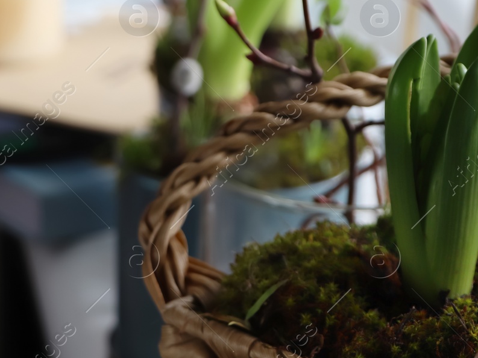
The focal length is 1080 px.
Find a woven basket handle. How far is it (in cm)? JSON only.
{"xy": [238, 146], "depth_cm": 40.8}
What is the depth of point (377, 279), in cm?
40.7
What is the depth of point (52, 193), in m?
0.696
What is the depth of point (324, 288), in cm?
40.2
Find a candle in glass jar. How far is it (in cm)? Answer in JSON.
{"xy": [2, 6], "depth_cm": 80.1}
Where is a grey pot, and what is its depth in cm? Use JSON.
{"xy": [134, 290], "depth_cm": 56.1}
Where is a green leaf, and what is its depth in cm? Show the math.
Location: (405, 150)
Edges: (407, 281), (417, 40)
Span in the image = sqrt((417 - 407)^2 + (281 - 40)^2) = 241 px
Actual span: about 8.6 cm
Distance = focal length * actual span / span in the image = 1080 * 8.6 / 241 = 38.5 cm
